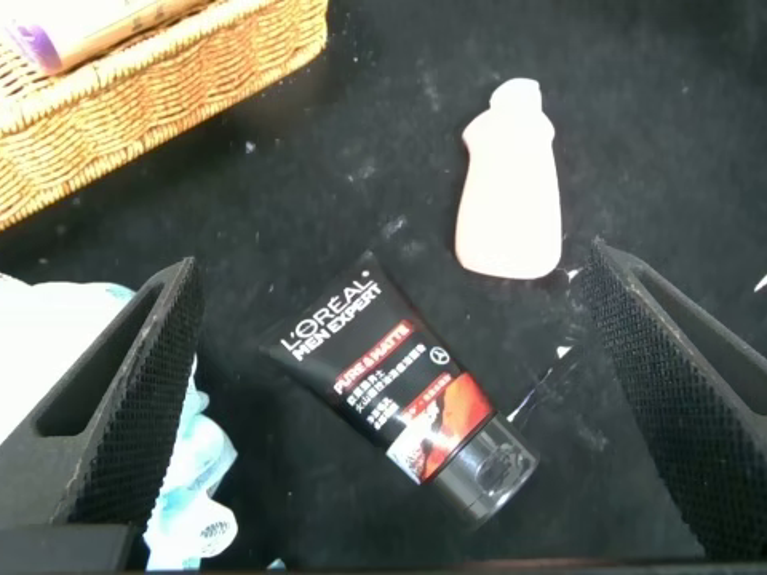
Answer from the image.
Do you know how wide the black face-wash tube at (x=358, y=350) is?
The black face-wash tube at (x=358, y=350) is roughly 5.0 centimeters across.
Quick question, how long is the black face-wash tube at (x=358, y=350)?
The estimated length of the black face-wash tube at (x=358, y=350) is 12.1 centimeters.
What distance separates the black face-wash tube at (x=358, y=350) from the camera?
The black face-wash tube at (x=358, y=350) sits 23.7 centimeters from the camera.
